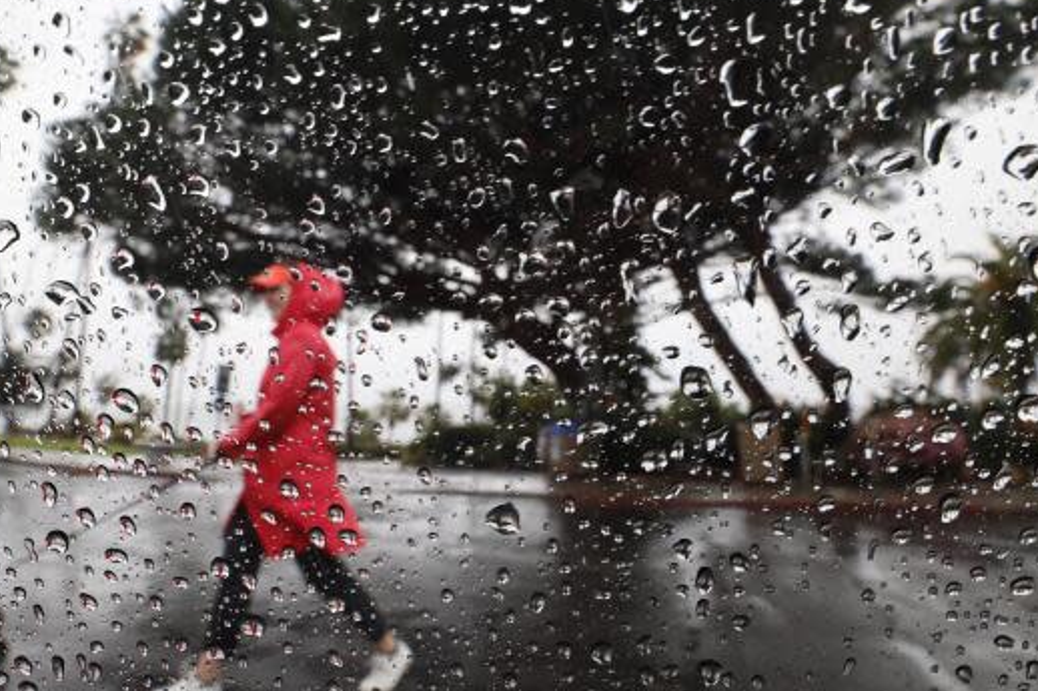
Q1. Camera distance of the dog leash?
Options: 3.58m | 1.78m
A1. 3.58m

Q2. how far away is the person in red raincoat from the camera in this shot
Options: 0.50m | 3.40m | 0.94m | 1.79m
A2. 3.40m

